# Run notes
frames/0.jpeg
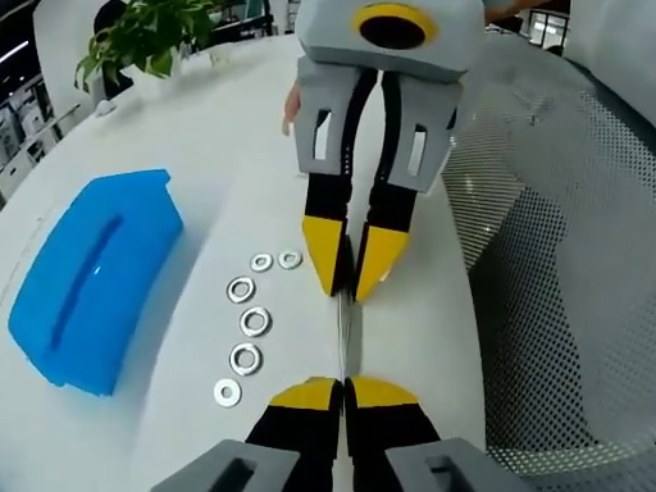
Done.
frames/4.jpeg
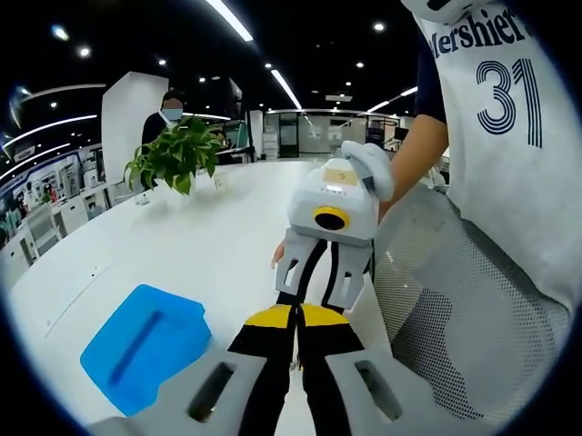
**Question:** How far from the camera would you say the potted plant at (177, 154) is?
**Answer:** 19.6 in.

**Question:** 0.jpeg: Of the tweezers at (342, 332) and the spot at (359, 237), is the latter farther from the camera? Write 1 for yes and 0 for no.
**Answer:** 1

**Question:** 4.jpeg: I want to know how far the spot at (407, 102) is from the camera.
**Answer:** 167.6 in.

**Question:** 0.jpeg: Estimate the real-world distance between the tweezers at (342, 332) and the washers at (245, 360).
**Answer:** 2.3 in.

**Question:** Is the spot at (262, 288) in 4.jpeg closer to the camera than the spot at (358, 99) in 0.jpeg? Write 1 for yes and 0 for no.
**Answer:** 0

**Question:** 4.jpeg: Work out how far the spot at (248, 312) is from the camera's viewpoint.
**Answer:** 9.5 in.

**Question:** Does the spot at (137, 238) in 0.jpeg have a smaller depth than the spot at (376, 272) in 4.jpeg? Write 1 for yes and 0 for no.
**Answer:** 1

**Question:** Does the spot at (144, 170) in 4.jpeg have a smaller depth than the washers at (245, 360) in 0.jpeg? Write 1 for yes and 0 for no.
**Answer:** 0

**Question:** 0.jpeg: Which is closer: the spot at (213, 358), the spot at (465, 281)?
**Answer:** The spot at (213, 358).

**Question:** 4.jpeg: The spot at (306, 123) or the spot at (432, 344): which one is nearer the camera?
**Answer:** The spot at (432, 344).

